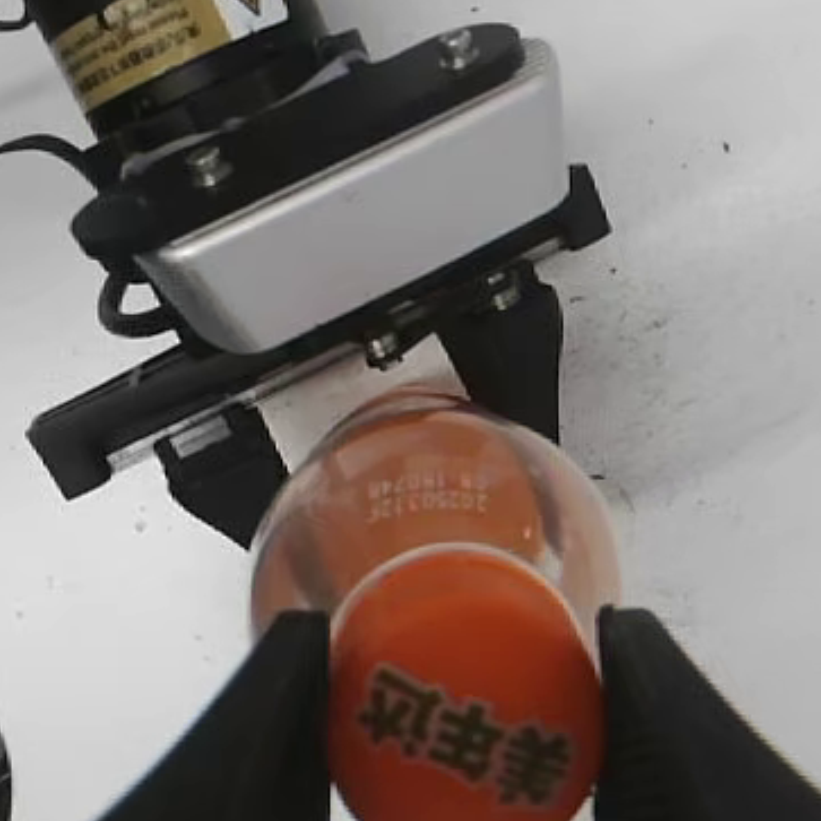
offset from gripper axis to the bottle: 0.1 centimetres left; 1.6 centimetres up.
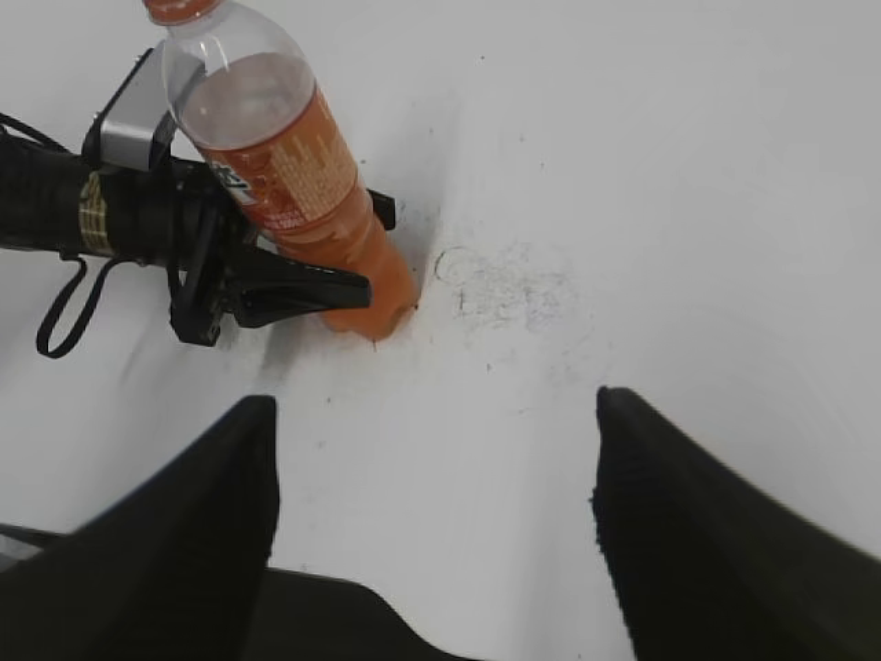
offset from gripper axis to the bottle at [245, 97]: 6.8 centimetres left; 3.9 centimetres up.
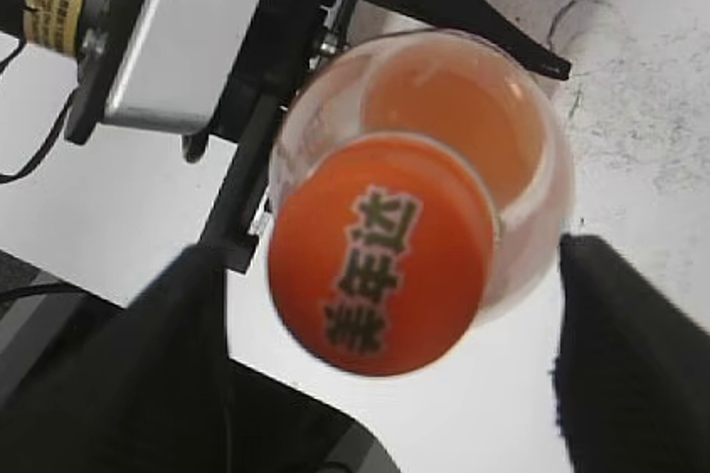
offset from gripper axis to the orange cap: 0.1 centimetres left; 1.9 centimetres up.
